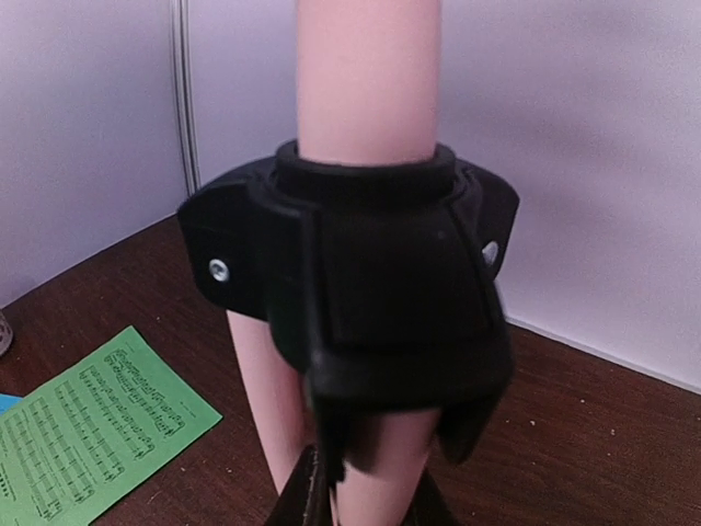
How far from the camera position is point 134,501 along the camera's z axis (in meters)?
0.261

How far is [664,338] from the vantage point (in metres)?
0.409

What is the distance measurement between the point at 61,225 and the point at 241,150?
0.398m

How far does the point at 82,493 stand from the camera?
0.249 metres

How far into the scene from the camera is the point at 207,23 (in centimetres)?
61.7

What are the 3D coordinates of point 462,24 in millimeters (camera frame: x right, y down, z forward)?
(139, -307, 403)

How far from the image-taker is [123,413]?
34.2 centimetres

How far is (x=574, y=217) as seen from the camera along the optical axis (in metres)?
0.432

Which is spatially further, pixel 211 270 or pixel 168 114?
pixel 168 114

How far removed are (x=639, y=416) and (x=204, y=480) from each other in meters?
0.521

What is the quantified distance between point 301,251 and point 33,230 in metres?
0.748

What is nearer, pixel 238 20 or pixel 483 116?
pixel 483 116

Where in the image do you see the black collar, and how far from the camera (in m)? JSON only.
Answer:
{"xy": [372, 284], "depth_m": 0.046}

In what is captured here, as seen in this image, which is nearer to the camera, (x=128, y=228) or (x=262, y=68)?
(x=262, y=68)

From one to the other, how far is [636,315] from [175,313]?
670 millimetres

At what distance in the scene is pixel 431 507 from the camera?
6.0 centimetres

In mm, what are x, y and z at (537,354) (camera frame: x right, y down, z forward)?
(252, 130, 463)

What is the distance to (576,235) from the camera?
43.8 cm
